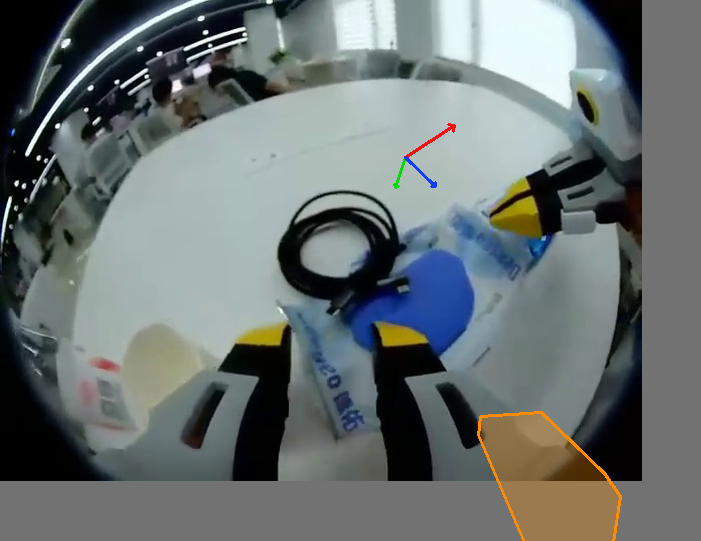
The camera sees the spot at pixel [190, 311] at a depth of 16.7 centimetres.
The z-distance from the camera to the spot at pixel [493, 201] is 21.9 centimetres.
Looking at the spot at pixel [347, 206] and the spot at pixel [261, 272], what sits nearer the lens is the spot at pixel [261, 272].
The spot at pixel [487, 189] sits 23.5 centimetres from the camera.
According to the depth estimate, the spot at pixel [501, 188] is 23.5 centimetres from the camera.
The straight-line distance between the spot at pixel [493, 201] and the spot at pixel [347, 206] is 19.9 centimetres.
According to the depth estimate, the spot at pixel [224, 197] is 27.7 centimetres from the camera.
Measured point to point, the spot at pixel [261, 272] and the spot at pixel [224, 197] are 15.1 centimetres apart.
